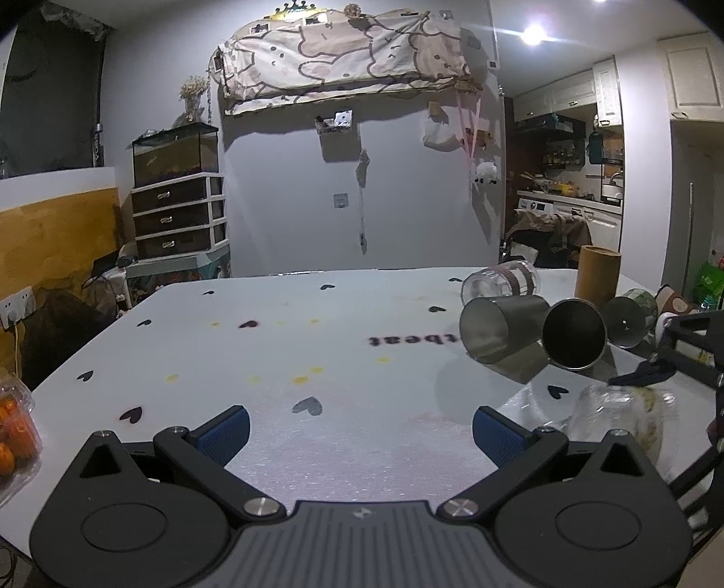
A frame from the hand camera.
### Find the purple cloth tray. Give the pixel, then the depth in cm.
This image doesn't seem to have a purple cloth tray in it.

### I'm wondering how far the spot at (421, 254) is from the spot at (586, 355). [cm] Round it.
105 centimetres

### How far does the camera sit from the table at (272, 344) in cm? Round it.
43 centimetres

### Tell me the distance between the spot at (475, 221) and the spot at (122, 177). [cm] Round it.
155 centimetres

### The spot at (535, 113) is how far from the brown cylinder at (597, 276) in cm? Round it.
305 centimetres

